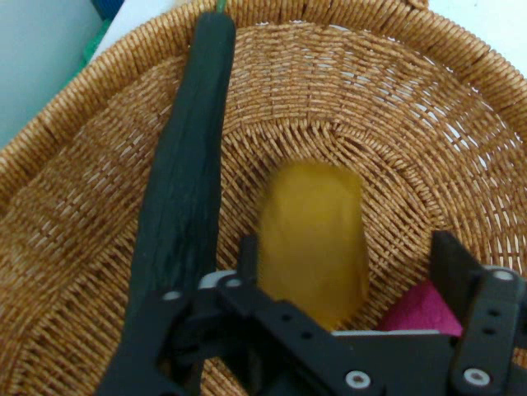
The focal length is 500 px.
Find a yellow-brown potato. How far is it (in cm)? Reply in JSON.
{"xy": [313, 239], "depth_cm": 26.7}
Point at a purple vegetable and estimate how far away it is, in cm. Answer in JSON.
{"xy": [416, 312], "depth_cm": 24.7}
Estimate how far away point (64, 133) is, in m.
0.24
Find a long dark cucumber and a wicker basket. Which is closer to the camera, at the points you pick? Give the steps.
Long dark cucumber: at (185, 182), depth ≈ 20.5 cm
Wicker basket: at (75, 115), depth ≈ 23.8 cm
Compare the depths: 20.5 < 23.8
Closer: long dark cucumber
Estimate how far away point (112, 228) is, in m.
0.27
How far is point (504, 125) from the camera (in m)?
0.26
